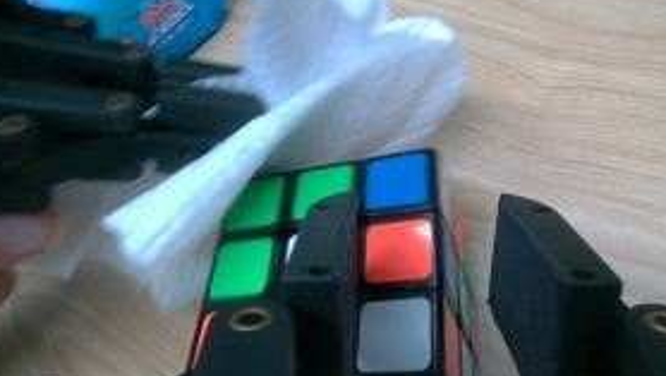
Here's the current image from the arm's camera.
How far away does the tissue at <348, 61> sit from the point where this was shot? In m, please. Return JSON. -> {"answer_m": 0.144}
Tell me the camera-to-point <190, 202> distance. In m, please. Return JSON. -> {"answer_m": 0.124}
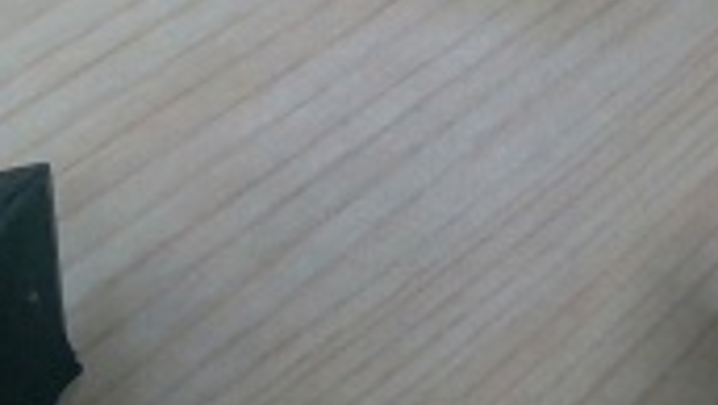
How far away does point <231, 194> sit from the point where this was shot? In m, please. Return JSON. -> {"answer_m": 0.110}
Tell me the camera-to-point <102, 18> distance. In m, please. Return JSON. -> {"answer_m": 0.121}
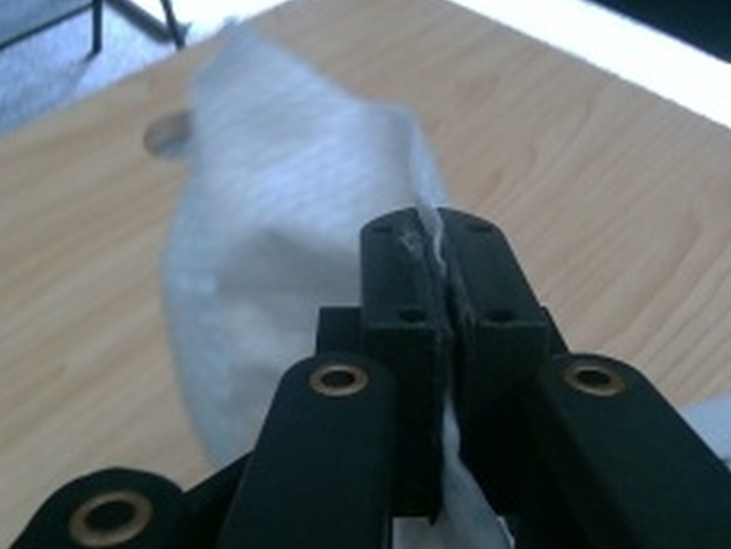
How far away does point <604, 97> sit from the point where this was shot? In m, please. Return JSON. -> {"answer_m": 0.450}
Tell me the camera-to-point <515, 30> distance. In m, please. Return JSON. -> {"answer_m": 0.505}
